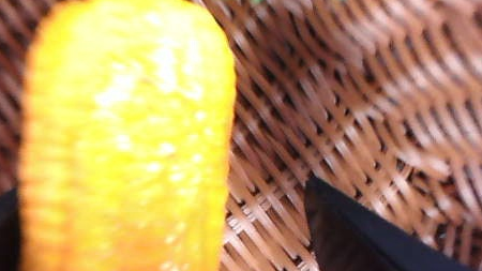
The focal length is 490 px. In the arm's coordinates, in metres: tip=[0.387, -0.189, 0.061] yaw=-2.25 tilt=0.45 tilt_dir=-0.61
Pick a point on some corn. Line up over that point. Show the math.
Corn: pixel (126, 161)
Where the gripper would land: (175, 192)
Gap right in the picture: about -0.008 m
Gap up in the picture: about 0.010 m
Picture right, in the arm's axes = (cos(yaw), sin(yaw)) = (cos(-2.25), sin(-2.25)) = (-0.628, -0.778)
Picture up, in the arm's axes = (-sin(yaw), cos(yaw)) = (0.778, -0.628)
Move = gap right * picture right + gap up * picture up = -0.008 * (-0.628, -0.778) + 0.010 * (0.778, -0.628) = (0.013, 0.000) m
Target = tip + move = (0.387, -0.189) + (0.013, 0.000) = (0.400, -0.189) m
Distance to move = sqrt(0.013^2 + 0.000^2) = 0.013 m
Already lined up (within 0.02 m)? 0.013 < 0.02, so yes
